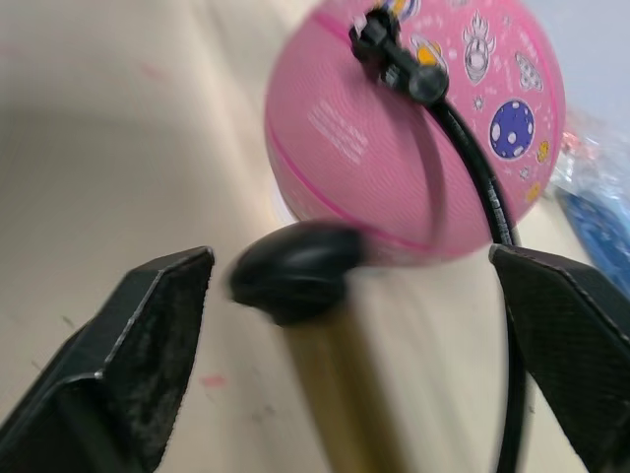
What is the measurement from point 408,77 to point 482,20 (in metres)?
0.06

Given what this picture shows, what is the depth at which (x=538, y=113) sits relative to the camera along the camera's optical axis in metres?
0.17

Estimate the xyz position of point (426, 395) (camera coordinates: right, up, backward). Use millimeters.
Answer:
(75, -101, -241)

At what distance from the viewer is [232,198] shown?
0.26 m

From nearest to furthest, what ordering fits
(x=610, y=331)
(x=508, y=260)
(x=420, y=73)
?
(x=610, y=331), (x=508, y=260), (x=420, y=73)

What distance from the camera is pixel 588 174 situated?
20.50 inches

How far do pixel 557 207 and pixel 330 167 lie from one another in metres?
0.47

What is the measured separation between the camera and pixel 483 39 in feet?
0.52

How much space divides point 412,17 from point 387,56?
0.108 feet

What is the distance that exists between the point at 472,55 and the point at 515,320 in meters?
0.12

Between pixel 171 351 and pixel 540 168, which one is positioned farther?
pixel 540 168

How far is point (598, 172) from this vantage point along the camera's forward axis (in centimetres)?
52.9

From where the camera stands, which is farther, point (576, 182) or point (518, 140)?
point (576, 182)

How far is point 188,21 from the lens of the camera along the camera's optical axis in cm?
35.7

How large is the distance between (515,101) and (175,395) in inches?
6.83

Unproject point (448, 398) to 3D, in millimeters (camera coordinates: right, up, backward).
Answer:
(91, -106, -248)

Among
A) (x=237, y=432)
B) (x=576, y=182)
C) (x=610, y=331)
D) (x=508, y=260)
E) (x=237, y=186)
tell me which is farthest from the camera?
(x=576, y=182)

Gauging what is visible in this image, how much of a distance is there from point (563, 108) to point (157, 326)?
20.5 centimetres

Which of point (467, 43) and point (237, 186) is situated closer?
point (467, 43)

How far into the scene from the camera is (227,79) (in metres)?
0.33

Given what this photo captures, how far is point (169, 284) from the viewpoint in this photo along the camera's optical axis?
72 millimetres

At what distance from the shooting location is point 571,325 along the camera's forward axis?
6.9 cm

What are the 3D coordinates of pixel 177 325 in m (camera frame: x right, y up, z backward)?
(-0.025, -0.017, -0.074)
